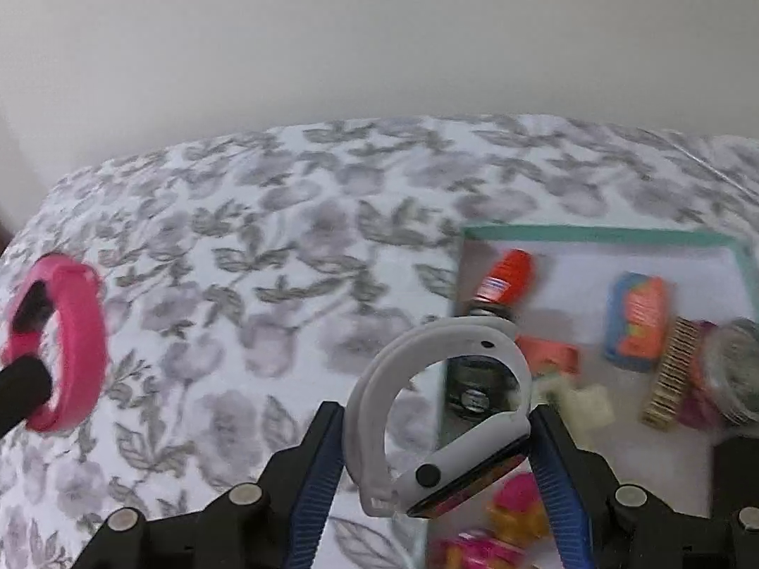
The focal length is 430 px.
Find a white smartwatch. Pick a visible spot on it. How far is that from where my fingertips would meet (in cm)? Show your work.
Where the fingertips would meet: at (436, 417), depth ≈ 12.9 cm
White smartwatch: at (493, 448), depth ≈ 10.5 cm
Ahead = object depth - fingertip depth = 10.5 - 12.9 = -2.4 cm
Right of the fingertips ≈ 1.4 cm
Down from the fingertips ≈ 0.2 cm
Straight-line distance = √(ahead² + right² + down²) = √((-2.4)² + 1.4² + 0.2²) = 2.8 cm
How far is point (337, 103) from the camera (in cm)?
51.1
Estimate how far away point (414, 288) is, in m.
0.34
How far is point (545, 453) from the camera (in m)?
0.10
